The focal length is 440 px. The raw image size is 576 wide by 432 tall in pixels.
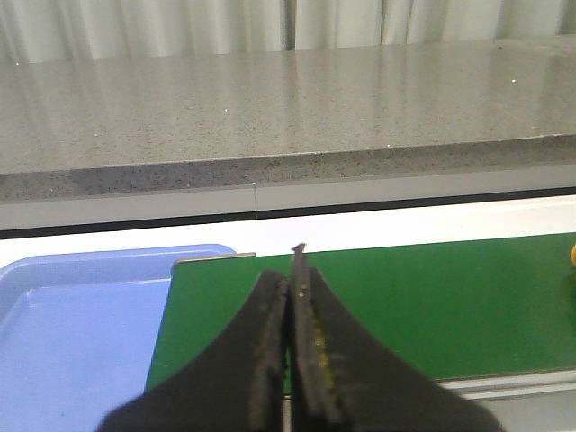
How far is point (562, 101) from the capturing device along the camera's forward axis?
0.718 meters

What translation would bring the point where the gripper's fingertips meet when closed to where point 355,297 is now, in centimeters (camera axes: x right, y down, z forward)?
(5.6, 5.0, 25.5)

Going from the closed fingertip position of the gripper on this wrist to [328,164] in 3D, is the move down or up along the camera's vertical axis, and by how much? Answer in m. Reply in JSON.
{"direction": "up", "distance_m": 0.077}

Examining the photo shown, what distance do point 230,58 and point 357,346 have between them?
1.060m

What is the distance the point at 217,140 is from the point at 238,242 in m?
0.148

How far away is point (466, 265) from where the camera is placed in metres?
0.400

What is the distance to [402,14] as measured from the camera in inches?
43.35

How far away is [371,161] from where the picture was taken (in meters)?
0.577

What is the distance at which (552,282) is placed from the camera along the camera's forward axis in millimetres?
382

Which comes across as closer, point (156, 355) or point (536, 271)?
point (156, 355)

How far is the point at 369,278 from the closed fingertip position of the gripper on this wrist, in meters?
0.286

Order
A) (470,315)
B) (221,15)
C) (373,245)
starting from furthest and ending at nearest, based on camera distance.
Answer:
(221,15) → (373,245) → (470,315)

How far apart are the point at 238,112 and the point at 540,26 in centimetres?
90.3

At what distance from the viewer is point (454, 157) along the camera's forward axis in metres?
0.583

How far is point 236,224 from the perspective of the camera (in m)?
0.600

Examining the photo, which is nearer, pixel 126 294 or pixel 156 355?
pixel 156 355

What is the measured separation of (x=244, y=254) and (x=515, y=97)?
1.855 ft

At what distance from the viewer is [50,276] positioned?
19.23 inches

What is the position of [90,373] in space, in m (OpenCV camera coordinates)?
(-0.173, 0.153, 0.392)

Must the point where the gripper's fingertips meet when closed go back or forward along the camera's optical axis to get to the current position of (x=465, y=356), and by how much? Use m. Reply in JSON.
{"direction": "forward", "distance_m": 0.200}

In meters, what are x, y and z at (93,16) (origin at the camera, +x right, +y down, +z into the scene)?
(-0.449, -0.417, 1.030)

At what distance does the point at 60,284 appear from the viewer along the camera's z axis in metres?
0.492

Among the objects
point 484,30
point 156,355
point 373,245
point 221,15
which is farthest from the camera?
point 484,30

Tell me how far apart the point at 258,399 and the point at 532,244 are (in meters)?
0.440

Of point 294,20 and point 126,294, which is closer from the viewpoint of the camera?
point 126,294

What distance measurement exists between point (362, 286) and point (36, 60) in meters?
1.016

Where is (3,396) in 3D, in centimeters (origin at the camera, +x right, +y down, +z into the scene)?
(-24.0, 16.7, 37.5)
